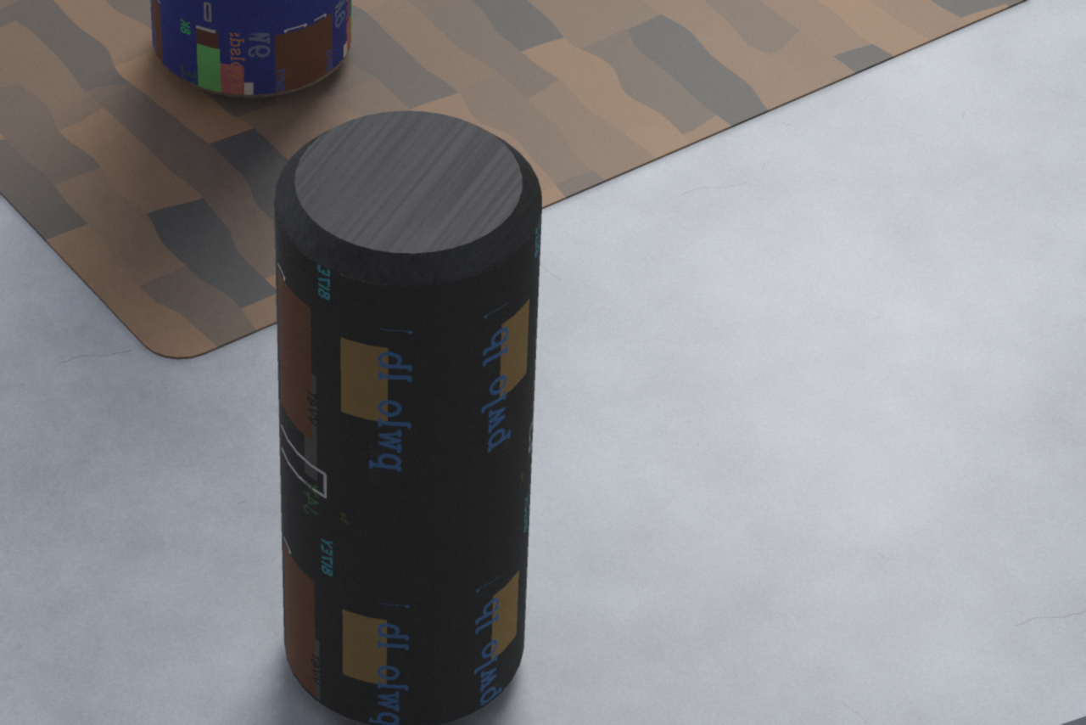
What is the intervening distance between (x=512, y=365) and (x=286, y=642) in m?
0.102

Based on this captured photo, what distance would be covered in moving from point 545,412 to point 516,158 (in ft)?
0.499

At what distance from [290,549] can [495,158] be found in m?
0.102

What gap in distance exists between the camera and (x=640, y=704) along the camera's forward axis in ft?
2.602

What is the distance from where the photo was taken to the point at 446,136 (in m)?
0.724

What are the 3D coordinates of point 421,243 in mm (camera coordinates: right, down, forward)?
(-24, -23, 699)

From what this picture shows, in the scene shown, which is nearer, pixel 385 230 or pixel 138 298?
pixel 385 230

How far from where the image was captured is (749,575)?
82.4 centimetres

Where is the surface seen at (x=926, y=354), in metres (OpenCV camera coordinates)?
(0.094, -0.002, 0.883)

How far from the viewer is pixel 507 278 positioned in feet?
2.321

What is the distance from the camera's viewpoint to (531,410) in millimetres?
747

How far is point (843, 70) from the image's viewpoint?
3.173ft

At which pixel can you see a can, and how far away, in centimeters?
[405,413], 71.9 centimeters

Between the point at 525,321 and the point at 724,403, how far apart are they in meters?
0.154

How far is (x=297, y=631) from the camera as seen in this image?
77.9 cm

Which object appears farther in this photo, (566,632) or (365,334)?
(566,632)

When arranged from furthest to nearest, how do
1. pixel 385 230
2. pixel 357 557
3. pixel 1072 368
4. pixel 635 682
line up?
pixel 1072 368
pixel 635 682
pixel 357 557
pixel 385 230

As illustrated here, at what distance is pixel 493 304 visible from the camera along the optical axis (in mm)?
708
